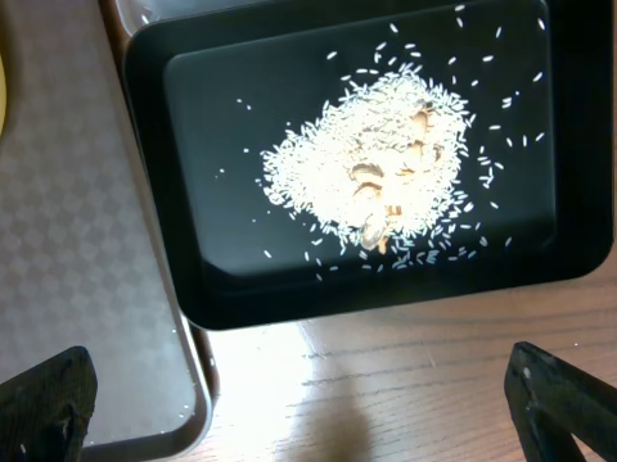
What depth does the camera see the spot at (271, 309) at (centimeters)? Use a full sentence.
The camera is separated from the spot at (271, 309) by 29 centimeters.
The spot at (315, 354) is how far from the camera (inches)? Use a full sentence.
The spot at (315, 354) sits 13 inches from the camera.
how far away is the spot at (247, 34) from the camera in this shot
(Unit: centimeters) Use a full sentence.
Looking through the camera, the spot at (247, 34) is about 26 centimeters away.
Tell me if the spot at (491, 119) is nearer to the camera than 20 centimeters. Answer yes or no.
no
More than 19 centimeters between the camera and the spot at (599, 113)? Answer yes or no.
yes
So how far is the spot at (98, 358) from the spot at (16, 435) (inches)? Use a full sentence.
The spot at (98, 358) and the spot at (16, 435) are 11 inches apart.
